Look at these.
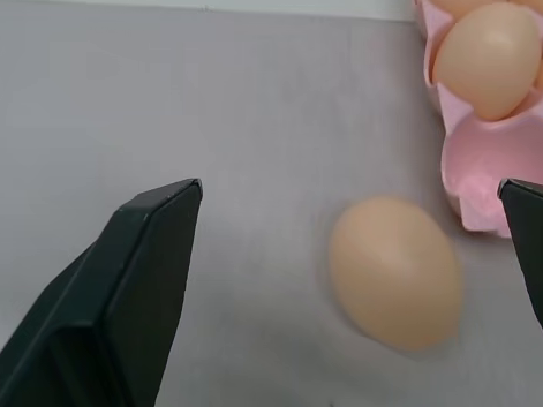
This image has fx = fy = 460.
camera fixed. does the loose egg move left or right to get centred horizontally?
Left
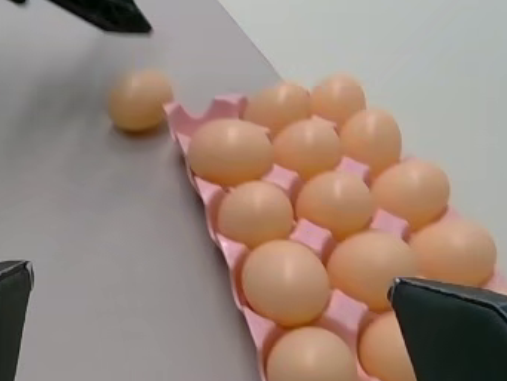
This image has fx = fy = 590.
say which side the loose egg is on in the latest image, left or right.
Left
